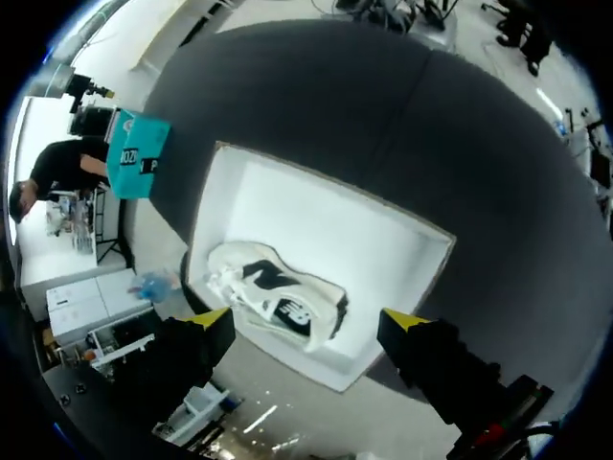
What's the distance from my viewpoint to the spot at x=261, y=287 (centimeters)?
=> 30.3 cm
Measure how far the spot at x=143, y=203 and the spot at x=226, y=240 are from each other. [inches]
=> 106.6 in
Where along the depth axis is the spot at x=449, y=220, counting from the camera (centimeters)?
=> 26.1 cm
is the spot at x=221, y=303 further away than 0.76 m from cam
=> No
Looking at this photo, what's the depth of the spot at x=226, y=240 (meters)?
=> 0.428 m
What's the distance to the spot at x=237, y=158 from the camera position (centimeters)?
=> 35.3 cm
